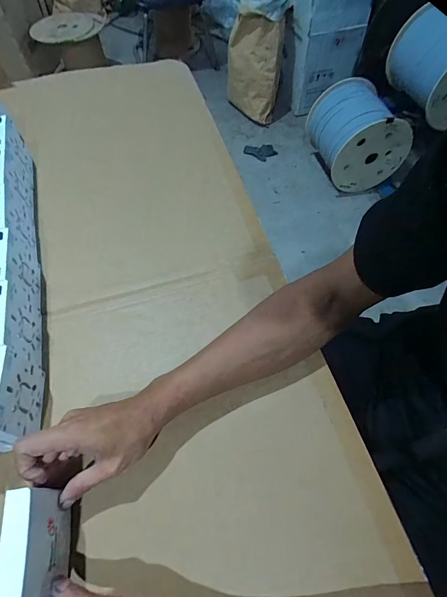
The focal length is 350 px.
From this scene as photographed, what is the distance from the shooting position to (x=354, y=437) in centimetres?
39.2

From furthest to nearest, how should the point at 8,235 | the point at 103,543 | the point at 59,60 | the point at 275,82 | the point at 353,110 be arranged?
the point at 59,60 → the point at 275,82 → the point at 353,110 → the point at 8,235 → the point at 103,543

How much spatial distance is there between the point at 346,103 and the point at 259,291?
4.336 feet

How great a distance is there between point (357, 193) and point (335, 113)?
363 millimetres

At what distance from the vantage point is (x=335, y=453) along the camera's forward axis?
38.7 centimetres

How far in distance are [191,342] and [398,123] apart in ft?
4.527

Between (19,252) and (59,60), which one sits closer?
(19,252)

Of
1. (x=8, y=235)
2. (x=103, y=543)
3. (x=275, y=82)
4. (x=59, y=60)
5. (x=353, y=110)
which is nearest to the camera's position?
(x=103, y=543)

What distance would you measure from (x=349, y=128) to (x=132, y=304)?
1.313 m

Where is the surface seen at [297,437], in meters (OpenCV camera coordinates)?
(0.085, 0.159, 0.399)

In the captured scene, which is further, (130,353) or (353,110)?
(353,110)

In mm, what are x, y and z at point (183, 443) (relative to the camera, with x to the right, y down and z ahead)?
(-44, 162, 390)

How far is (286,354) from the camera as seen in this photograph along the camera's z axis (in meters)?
0.395

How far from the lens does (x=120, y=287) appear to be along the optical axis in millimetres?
511

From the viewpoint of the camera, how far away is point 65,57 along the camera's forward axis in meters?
1.932

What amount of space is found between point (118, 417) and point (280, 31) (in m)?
1.952

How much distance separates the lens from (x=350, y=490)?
1.207 feet

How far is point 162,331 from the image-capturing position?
0.474m

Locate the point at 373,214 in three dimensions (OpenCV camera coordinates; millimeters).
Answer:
(166, -93, 385)

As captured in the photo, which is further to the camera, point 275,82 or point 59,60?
point 59,60

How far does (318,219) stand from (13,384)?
140.0 cm

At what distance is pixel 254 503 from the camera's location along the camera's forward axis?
369 millimetres

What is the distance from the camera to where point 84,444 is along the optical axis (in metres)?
0.324
